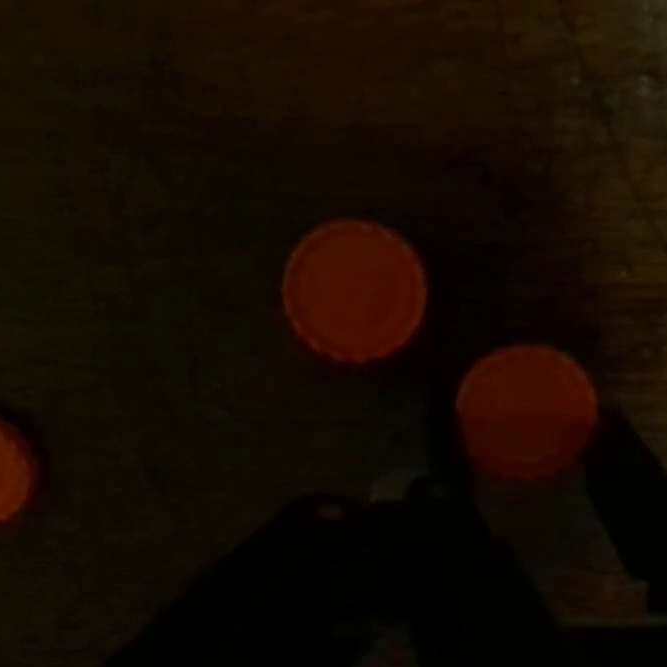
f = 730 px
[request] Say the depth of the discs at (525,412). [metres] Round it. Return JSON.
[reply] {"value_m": 0.15}
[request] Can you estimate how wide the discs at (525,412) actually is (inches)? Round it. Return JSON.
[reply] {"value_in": 1}
